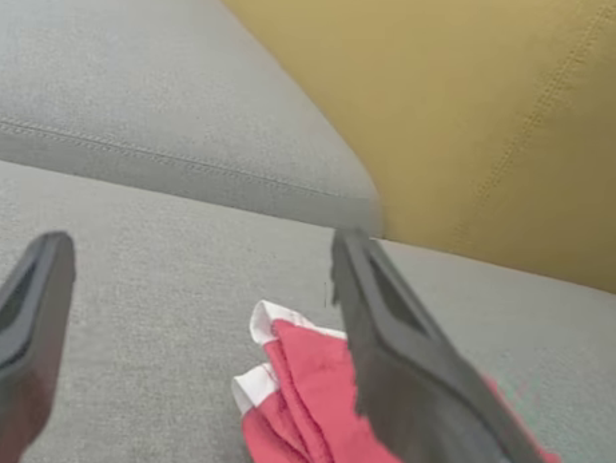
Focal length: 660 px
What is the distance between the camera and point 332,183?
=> 71.7 centimetres.
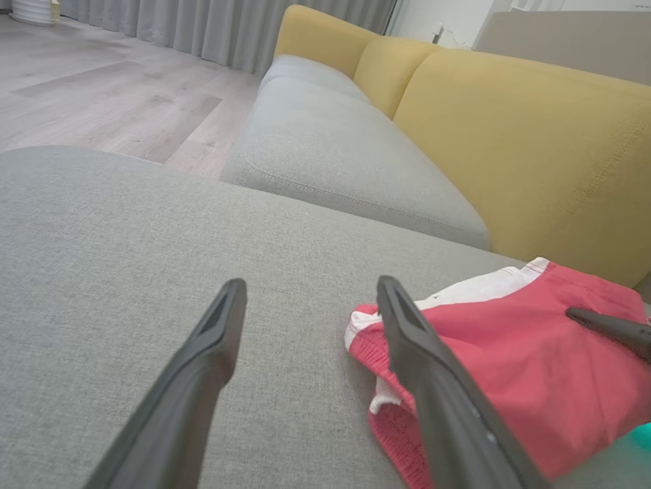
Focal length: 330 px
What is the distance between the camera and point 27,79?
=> 144.3 centimetres.
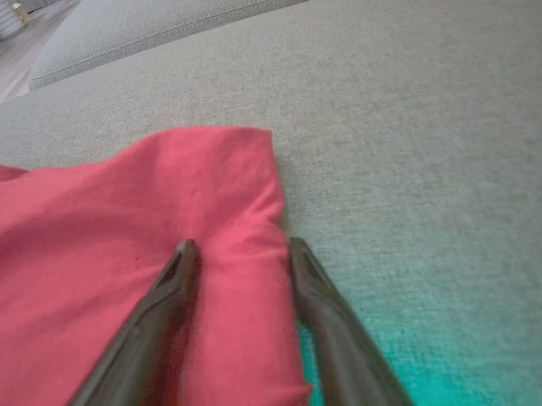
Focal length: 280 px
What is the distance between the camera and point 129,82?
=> 21.8 centimetres.
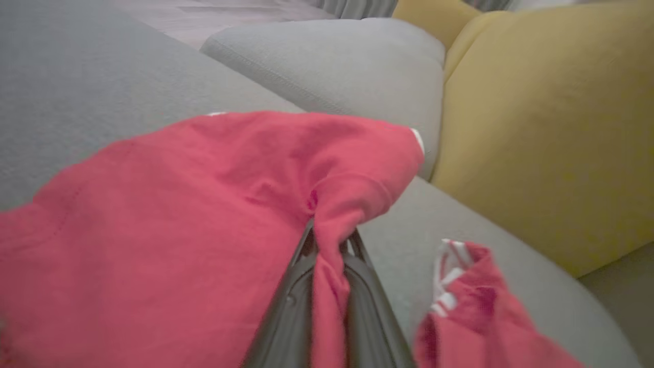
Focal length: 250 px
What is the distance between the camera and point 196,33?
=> 129.5 centimetres.
